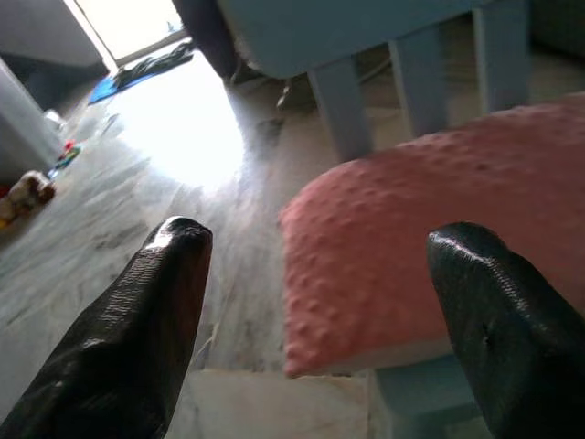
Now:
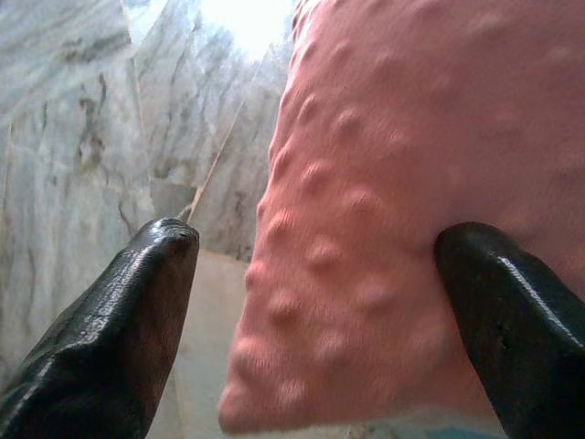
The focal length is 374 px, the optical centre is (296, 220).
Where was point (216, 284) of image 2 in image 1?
[239, 395]
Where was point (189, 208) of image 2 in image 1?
[210, 341]
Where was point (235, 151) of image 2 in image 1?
[240, 292]
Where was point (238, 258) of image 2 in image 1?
[254, 371]
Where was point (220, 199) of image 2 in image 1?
[234, 329]
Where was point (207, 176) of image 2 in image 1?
[220, 314]
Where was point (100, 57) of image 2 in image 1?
[124, 242]
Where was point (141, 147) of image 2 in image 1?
hidden
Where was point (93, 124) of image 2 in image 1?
hidden
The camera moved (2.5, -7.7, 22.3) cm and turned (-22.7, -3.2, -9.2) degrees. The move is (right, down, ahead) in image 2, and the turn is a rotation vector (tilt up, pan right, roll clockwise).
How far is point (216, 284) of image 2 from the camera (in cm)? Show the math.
Match in image 1: (239, 395)
Lens distortion: small
Corrected for the turn = (239, 395) rotated by (22.7, 3.2, 9.2) degrees = (251, 227)
Disparity in y = 227 - 284 = -57 px
Pixels from centre = 227 - 220 = 7 px
Depth = (focal length · move down - pixels from centre · move ahead) / disparity = (374 · (-7.7) - 7 · 22.3) / (-57) = (-2879.8 - 156.1) / (-57) = -3035.9 / (-57) = 53.3 cm
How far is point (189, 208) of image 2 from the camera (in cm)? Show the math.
Match in image 1: (210, 341)
Lens distortion: small
Corrected for the turn = (210, 341) rotated by (22.7, 3.2, 9.2) degrees = (229, 176)
Disparity in x = 229 - 189 = 40 px
Pixels from centre = 229 - 296 = -67 px
Depth = (focal length · move right - pixels from centre · move ahead) / disparity = (374 · 2.5 - (-67) · 22.3) / 40 = (935 - (-1494.1)) / 40 = 2429.1 / 40 = 60.7 cm
